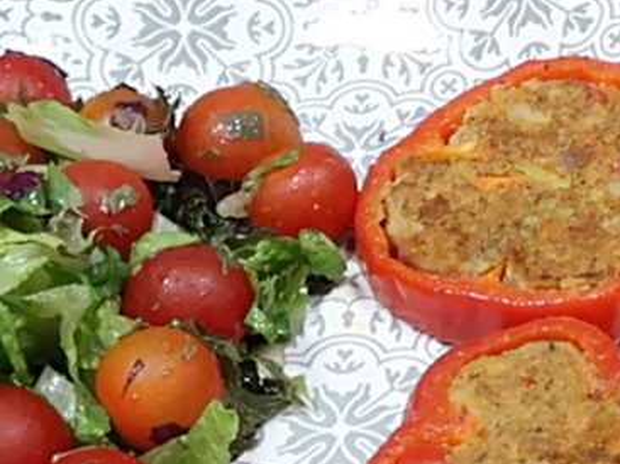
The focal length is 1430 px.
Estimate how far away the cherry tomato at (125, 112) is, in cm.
37.7
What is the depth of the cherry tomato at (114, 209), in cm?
35.2
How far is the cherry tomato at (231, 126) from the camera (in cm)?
37.6
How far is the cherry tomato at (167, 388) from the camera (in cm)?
32.0
